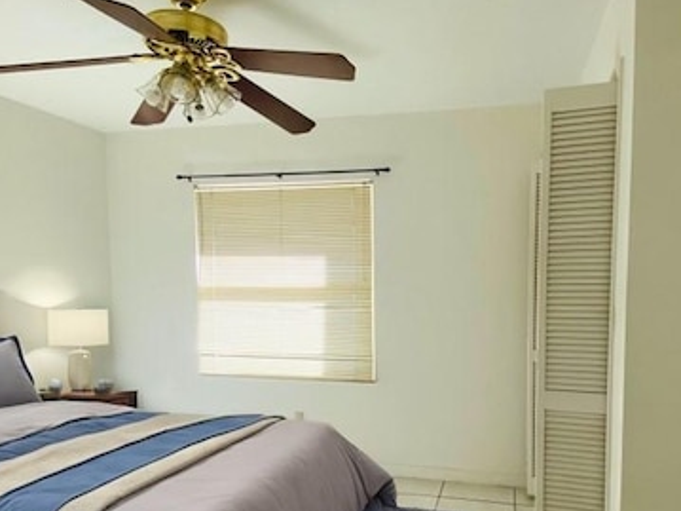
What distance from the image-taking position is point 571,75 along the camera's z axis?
3.04 m

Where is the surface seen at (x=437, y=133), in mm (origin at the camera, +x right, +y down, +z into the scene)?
(679, -808, 3702)

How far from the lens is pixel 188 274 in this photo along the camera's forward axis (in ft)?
14.2

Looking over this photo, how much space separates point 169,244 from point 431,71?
7.90 ft

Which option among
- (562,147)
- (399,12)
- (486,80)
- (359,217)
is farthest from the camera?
(359,217)

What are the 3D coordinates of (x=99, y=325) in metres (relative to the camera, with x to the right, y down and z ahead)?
(-1.63, 0.51, 3.95)

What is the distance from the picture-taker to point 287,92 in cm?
354

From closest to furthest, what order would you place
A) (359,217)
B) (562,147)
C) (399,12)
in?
(562,147), (399,12), (359,217)

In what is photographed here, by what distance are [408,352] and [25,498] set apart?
7.95ft

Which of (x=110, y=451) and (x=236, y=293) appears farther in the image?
(x=236, y=293)

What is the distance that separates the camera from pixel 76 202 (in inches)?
170

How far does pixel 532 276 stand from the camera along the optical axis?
3.22 metres

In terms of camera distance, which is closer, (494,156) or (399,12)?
(399,12)

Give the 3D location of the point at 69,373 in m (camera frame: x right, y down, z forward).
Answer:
(-1.86, 0.85, 3.98)

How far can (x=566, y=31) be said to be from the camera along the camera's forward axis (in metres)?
2.55

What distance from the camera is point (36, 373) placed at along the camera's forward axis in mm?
3951

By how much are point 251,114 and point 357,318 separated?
1613 millimetres

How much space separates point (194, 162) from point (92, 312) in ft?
4.28

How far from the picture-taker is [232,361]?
13.8 ft

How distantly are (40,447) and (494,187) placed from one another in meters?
2.86

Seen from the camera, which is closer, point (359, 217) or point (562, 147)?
point (562, 147)

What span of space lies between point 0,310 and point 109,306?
84 cm

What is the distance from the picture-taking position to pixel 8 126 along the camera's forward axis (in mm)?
3897
